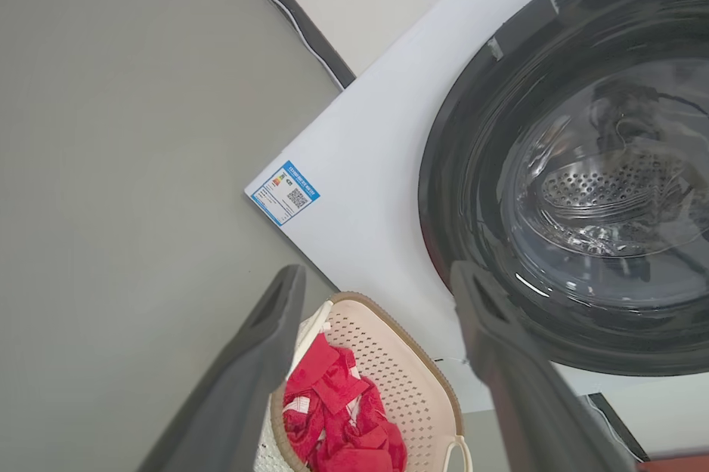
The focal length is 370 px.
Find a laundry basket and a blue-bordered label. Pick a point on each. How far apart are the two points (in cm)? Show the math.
Laundry basket: at (419, 399), depth ≈ 55.9 cm
Blue-bordered label: at (284, 195), depth ≈ 57.5 cm
Difference in the image plane ≈ 37.6 cm
Depth difference = 57.5 - 55.9 = 1.6 cm
Distance = √(difference in the image plane² + depth difference²) = √(37.6² + 1.6²) = 37.6 cm
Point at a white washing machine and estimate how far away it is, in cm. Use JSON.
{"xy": [597, 138], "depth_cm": 42.4}
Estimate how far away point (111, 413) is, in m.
0.357
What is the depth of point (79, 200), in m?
0.401
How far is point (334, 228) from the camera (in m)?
0.579
